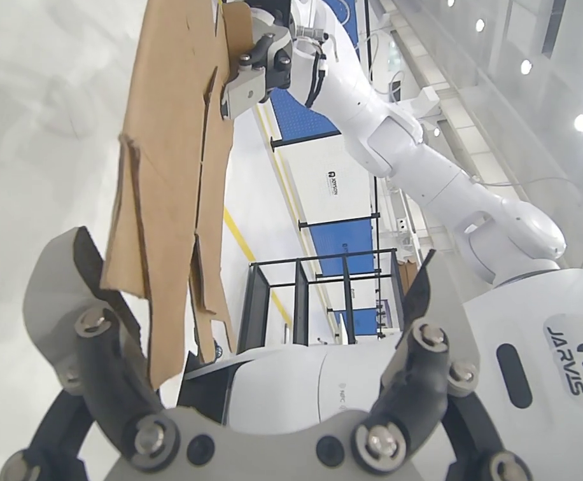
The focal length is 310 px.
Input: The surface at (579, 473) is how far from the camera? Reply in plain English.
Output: Maybe 10.9 inches.
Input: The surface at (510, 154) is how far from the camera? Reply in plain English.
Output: Maybe 184.5 inches.
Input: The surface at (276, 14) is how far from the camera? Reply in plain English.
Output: Maybe 11.0 inches.
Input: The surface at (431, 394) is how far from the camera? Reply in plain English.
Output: Maybe 2.7 inches.
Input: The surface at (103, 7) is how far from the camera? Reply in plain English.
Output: Maybe 11.9 inches.
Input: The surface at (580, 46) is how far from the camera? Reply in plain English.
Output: Maybe 132.1 inches.
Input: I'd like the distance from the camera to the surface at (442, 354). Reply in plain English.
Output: Maybe 3.2 inches.
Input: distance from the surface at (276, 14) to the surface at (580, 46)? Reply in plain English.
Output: My estimate is 194.6 inches.
